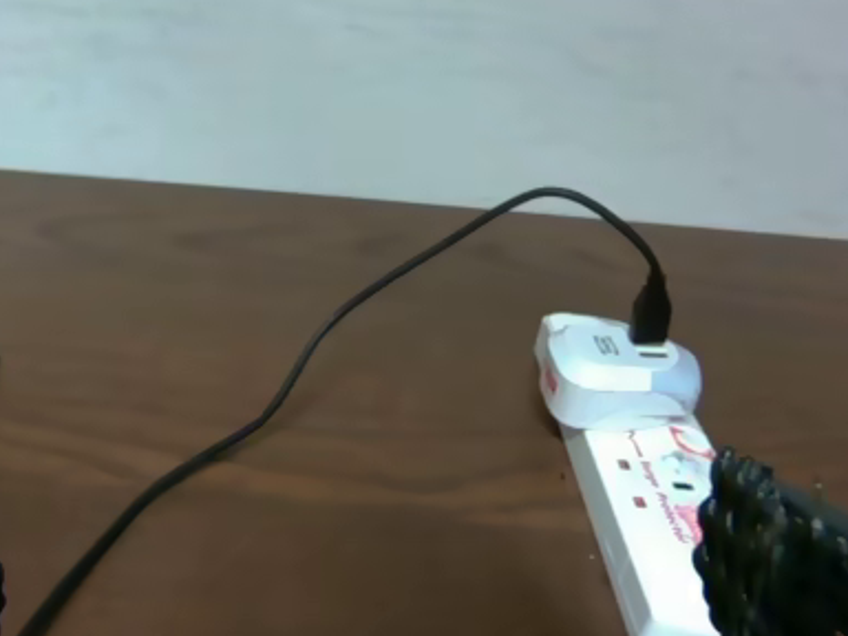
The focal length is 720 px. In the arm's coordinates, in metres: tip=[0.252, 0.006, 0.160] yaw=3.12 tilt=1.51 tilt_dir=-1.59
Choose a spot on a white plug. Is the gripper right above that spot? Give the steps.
White plug: pixel (615, 365)
Where the gripper would land: below the image
Offset right in the image ~ 0.137 m
Offset up in the image ~ 0.209 m
Image right, in the arm's axes = (cos(yaw), sin(yaw)) = (cos(3.12), sin(3.12)) = (-1.000, 0.022)
Image up, in the arm's axes = (-sin(yaw), cos(yaw)) = (-0.022, -1.000)
Move = offset right * image right + offset up * image up = 0.137 * (-1.000, 0.022) + 0.209 * (-0.022, -1.000) = (-0.142, -0.206) m
Goal = tip + move = (0.252, 0.006) + (-0.142, -0.206) = (0.110, -0.200) m
Distance to move = sqrt((-0.142)**2 + (-0.206)**2) = 0.250 m
Lined up (within 0.02 m)? 0.250 >= 0.02, so no
